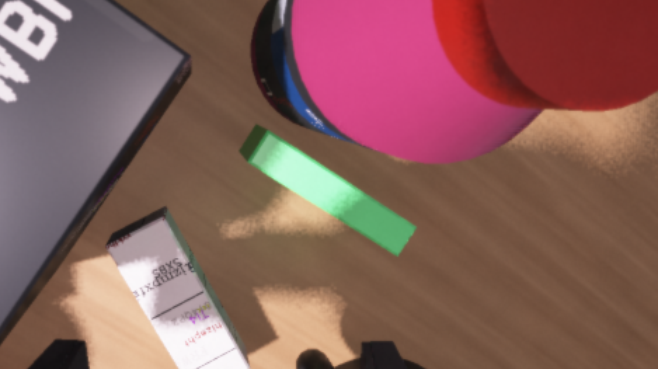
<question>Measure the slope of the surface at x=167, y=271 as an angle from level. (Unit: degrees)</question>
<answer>0</answer>
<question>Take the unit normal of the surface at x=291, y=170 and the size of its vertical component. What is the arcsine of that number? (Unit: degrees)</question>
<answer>90</answer>
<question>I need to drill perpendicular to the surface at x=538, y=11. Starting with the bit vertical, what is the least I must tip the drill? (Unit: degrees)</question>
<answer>0</answer>
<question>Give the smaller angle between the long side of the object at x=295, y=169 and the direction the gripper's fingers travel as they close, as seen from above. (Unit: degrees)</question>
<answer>33</answer>
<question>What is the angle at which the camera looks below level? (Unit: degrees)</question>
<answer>73</answer>
